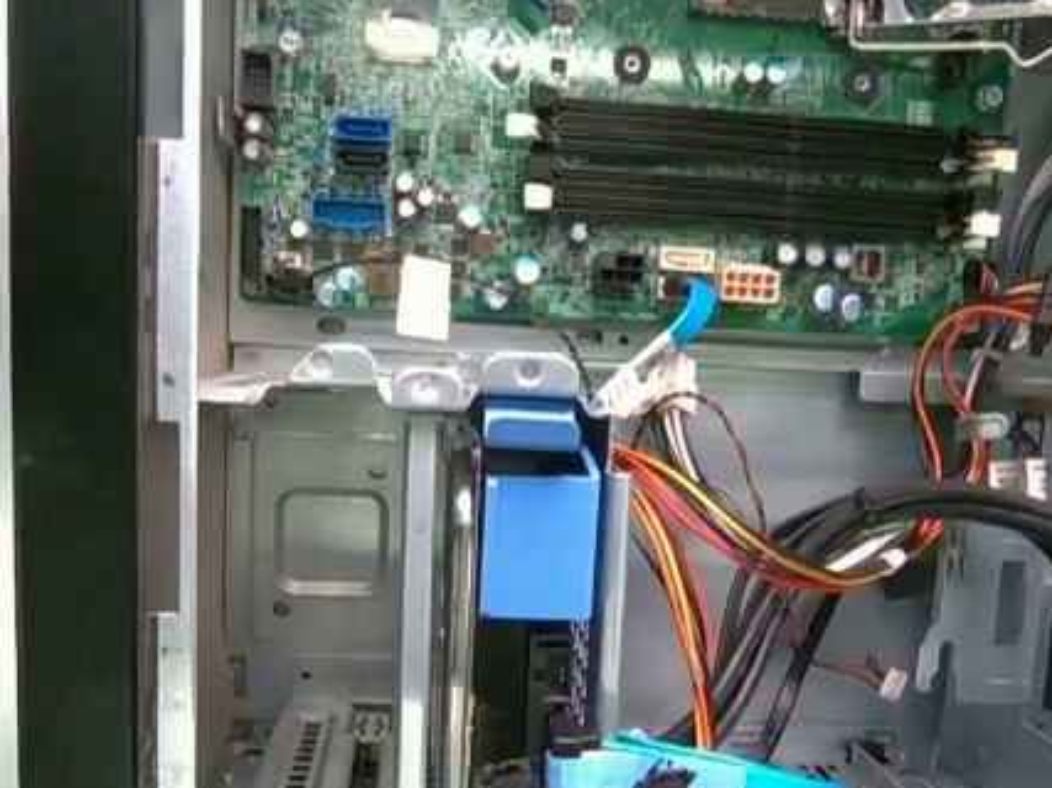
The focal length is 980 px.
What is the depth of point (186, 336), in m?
0.161
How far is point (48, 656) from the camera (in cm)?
15.8
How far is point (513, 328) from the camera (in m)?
0.323
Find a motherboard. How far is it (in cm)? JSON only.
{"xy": [555, 80], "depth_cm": 31.2}
